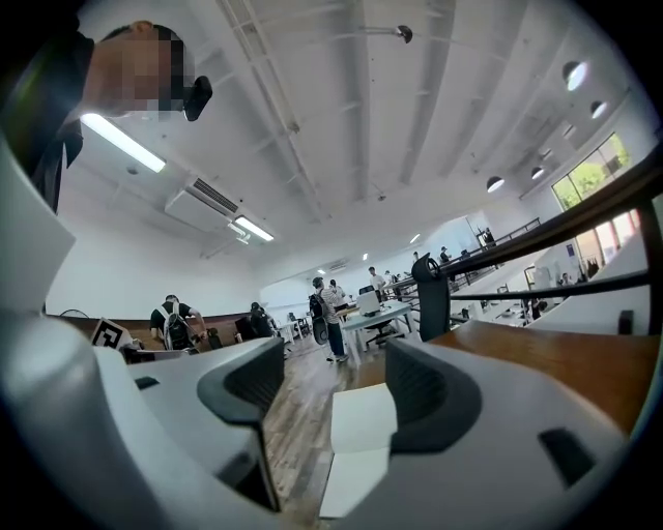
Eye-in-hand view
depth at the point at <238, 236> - 2.83 m
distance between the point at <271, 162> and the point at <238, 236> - 1.55 m
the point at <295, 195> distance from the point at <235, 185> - 1.27 m
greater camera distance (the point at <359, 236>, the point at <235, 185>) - The point at <359, 236>
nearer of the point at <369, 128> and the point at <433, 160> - The point at <369, 128>
